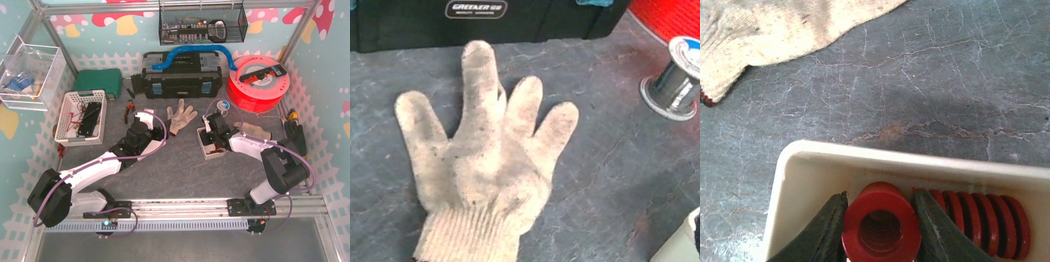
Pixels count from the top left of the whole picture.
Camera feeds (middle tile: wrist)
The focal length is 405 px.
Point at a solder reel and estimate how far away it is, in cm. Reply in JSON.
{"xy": [683, 74], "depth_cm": 39.8}
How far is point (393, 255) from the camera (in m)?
0.267
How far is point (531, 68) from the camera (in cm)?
43.1
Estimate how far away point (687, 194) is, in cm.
35.9
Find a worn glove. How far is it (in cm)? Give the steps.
Position in the image: (481, 155)
Opposite edges: (405, 142), (549, 196)
Apparent span = √((549 − 405)² + (196 − 142)²) = 154 px
Real span ≈ 12.2 cm
Distance = focal length × real span / apparent span = 405 × 12.2 / 154 = 32.1 cm
